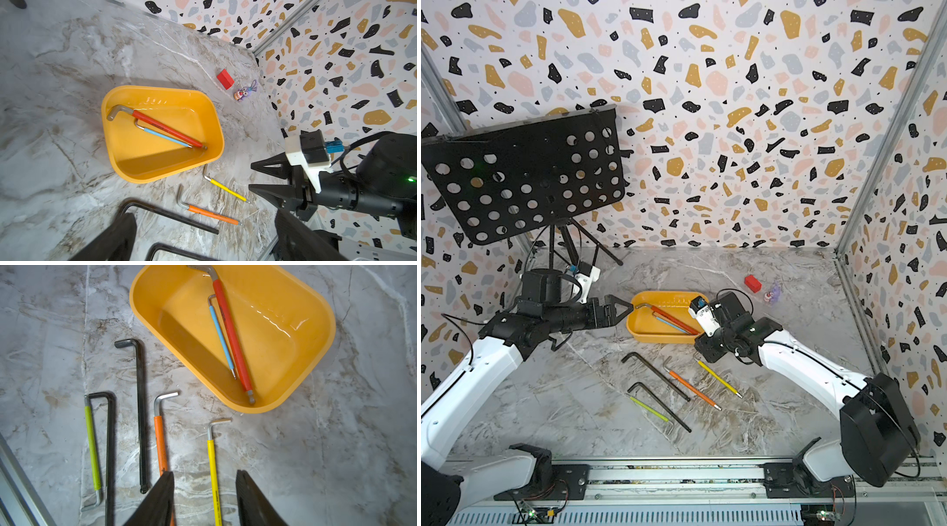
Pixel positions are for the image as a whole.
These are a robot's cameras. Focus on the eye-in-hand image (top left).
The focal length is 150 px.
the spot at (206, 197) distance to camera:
363 millimetres
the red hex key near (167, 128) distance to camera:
332 millimetres
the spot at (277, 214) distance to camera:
93 millimetres
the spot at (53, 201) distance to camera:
213 millimetres
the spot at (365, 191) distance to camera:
212 millimetres
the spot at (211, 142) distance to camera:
384 millimetres
